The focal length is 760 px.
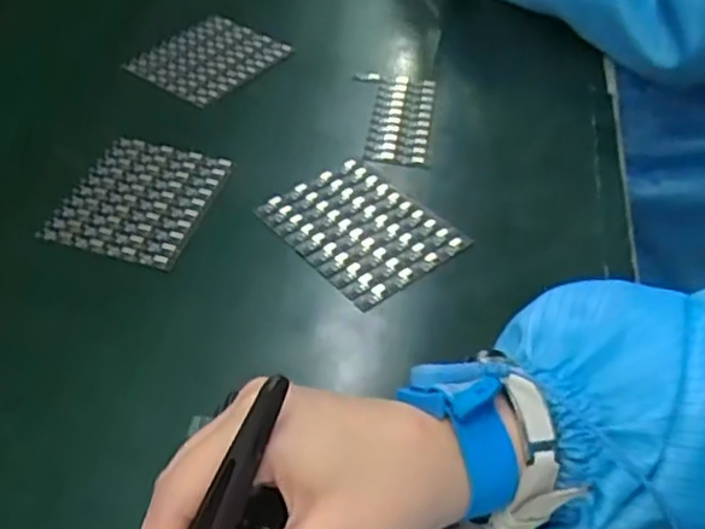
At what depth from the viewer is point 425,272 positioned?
42.0 cm

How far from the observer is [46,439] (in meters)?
0.33

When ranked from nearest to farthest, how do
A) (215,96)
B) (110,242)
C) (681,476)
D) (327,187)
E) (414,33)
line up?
(681,476)
(110,242)
(327,187)
(215,96)
(414,33)

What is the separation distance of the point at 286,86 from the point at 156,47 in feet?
0.35

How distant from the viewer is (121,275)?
40.1 cm

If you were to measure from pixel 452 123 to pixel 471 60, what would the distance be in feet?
0.28

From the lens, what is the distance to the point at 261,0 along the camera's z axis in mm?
751

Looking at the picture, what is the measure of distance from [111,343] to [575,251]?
25.4 centimetres

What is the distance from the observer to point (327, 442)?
23.1cm

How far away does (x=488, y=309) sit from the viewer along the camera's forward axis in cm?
40.0

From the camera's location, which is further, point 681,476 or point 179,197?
point 179,197

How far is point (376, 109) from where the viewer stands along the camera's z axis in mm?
526

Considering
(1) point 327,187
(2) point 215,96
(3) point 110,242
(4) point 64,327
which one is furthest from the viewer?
(2) point 215,96

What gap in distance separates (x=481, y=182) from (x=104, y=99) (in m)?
0.27

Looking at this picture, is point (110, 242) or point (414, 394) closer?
point (414, 394)

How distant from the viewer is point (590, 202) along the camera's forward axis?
18.54 inches

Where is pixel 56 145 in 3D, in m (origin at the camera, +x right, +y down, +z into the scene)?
(-0.208, -0.083, 0.524)

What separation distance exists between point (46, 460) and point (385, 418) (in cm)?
16.6

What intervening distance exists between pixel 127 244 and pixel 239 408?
8.21 inches

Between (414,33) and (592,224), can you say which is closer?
(592,224)

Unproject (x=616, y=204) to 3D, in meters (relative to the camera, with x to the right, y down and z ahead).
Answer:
(0.160, -0.036, 0.472)

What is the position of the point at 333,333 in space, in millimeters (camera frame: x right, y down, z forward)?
(-10, 35, 386)

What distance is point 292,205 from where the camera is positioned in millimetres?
447
